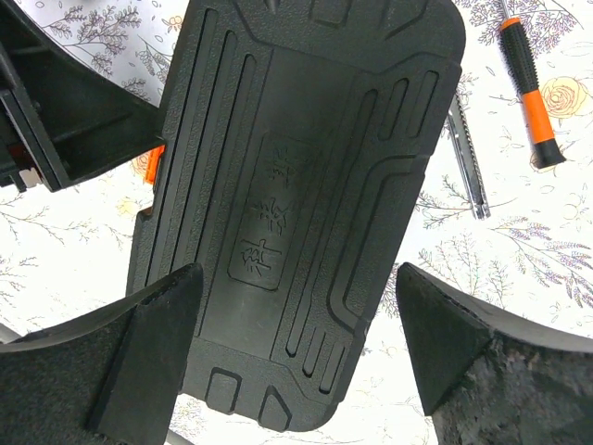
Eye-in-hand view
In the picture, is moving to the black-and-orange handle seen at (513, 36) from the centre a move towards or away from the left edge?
away from
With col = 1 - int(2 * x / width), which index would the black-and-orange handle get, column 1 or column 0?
column 0
